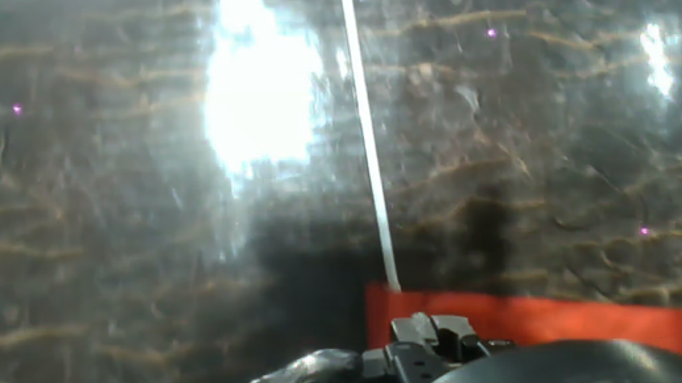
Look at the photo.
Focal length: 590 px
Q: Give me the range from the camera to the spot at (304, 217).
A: 0.331 metres
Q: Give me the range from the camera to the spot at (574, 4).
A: 0.345 metres
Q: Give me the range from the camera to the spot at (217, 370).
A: 0.327 metres
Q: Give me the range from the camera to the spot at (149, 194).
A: 0.321 metres
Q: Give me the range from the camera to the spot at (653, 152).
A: 0.353 metres
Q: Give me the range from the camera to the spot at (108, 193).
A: 0.319 metres
